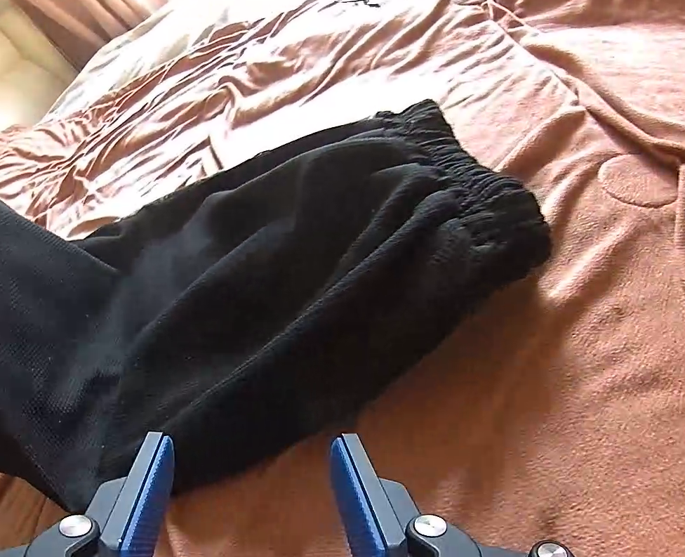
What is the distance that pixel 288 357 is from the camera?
0.547 feet

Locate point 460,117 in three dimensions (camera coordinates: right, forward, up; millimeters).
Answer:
(91, 298, 118)

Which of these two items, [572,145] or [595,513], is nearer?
[595,513]

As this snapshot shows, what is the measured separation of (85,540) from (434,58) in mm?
441

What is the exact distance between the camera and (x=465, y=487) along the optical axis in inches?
5.54

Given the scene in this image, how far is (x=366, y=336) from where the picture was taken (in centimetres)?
16.8

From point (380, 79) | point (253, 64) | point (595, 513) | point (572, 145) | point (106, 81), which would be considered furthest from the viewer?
point (106, 81)

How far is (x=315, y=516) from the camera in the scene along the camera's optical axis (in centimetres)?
15.3

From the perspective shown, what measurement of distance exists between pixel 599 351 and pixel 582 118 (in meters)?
0.170

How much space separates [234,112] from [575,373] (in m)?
0.489

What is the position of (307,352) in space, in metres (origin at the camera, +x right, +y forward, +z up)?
(-0.013, 0.167, -0.029)

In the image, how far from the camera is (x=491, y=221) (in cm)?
16.6

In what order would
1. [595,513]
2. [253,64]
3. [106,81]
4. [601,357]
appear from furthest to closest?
[106,81], [253,64], [601,357], [595,513]

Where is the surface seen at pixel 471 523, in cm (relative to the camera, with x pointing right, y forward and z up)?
(5.0, 13.0, -8.2)

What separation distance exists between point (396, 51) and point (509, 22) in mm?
131

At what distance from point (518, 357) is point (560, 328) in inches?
0.91

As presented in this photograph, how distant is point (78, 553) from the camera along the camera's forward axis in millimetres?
55

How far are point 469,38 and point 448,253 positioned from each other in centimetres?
33.2

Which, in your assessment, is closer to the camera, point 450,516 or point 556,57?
point 450,516

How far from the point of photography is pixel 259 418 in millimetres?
170

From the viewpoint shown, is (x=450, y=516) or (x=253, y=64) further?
(x=253, y=64)

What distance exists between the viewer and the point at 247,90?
0.528 meters

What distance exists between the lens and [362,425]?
174 millimetres
